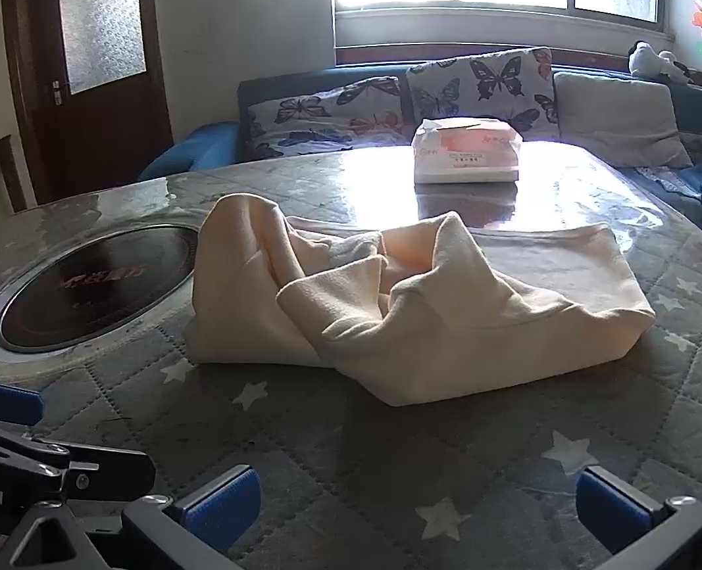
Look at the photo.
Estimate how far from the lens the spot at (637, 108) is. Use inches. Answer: 69.8 inches
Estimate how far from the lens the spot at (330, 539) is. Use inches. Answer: 6.8 inches
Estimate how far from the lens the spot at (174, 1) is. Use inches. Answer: 71.6 inches
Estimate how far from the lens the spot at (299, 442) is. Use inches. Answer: 8.8 inches
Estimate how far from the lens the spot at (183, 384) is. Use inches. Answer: 10.7 inches
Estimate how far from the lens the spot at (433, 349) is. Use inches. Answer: 8.3 inches
